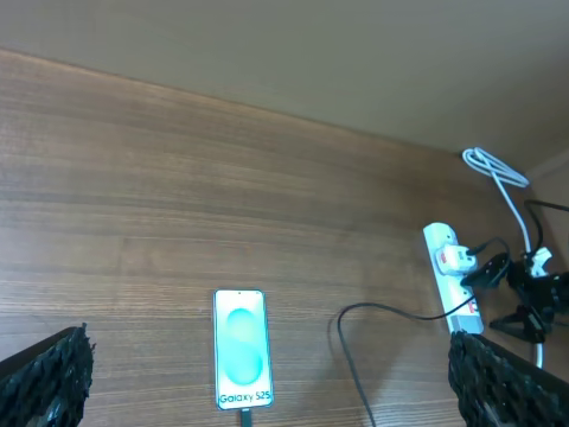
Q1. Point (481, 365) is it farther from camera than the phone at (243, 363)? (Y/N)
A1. N

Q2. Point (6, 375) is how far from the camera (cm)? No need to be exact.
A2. approx. 7 centimetres

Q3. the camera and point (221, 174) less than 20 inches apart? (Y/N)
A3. N

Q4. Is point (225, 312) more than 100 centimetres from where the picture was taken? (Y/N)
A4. N

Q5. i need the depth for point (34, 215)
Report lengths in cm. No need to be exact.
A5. approx. 47 centimetres

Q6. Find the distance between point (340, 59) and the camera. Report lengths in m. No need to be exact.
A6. approx. 0.63 metres

